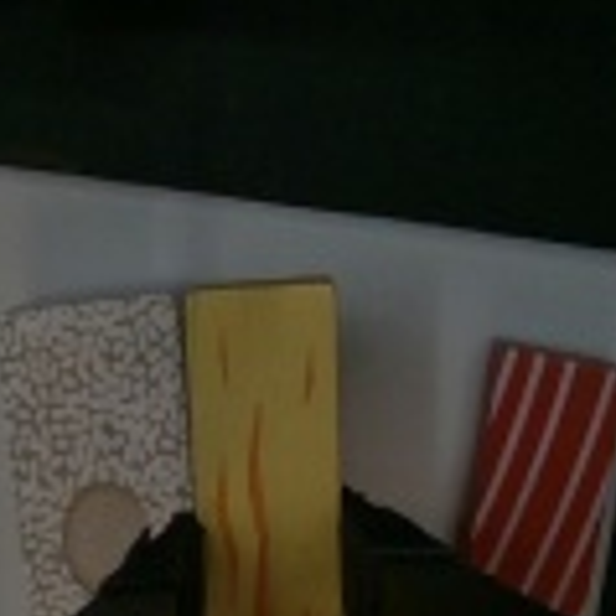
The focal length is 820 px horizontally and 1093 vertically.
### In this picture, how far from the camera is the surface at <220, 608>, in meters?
0.135 m

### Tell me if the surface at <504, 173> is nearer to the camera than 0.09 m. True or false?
false

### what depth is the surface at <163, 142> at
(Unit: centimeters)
17.0 cm

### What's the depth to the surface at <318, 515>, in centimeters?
13.4 cm

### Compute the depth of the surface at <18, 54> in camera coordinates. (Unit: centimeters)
17.0 cm

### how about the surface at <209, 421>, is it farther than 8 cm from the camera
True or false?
true

